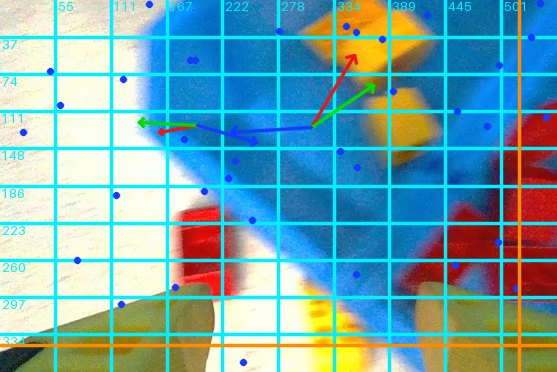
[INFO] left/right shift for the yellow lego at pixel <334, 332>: Right by 1.3 centimeters
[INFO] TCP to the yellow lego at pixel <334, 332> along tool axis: 8.4 centimeters
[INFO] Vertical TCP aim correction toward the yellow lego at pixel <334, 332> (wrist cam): Down
